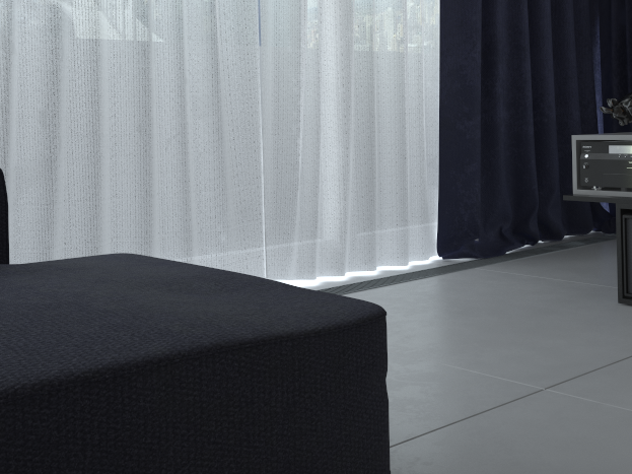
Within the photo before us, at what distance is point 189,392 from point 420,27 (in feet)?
8.44

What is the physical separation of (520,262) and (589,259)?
28 cm

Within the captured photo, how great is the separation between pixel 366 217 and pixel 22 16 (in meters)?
1.43

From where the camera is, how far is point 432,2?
3473mm

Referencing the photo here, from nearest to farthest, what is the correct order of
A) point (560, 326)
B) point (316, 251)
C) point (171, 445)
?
point (171, 445) → point (560, 326) → point (316, 251)

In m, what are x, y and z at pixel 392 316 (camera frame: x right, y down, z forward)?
(0.22, 0.22, 2.64)

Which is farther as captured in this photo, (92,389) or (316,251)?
(316,251)

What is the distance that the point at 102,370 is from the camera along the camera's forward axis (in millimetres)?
1037

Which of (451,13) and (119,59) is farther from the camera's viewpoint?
(451,13)

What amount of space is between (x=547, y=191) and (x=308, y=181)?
1.37m

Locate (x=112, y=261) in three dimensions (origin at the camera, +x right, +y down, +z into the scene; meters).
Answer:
(-0.40, 0.05, 1.79)

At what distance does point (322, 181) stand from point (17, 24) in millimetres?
1211

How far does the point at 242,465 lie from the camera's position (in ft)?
3.86

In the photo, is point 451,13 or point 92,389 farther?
point 451,13

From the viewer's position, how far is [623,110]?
9.51ft

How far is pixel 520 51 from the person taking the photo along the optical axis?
3777 millimetres

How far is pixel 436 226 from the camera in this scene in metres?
3.63

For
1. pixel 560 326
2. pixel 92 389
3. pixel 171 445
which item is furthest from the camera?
pixel 560 326

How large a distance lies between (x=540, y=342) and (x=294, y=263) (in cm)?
105

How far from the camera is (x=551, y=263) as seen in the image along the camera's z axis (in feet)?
11.4

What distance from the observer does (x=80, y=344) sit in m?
1.10

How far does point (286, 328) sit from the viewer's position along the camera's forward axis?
48.5 inches

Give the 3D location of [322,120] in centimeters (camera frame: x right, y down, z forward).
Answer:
(2, -42, 318)
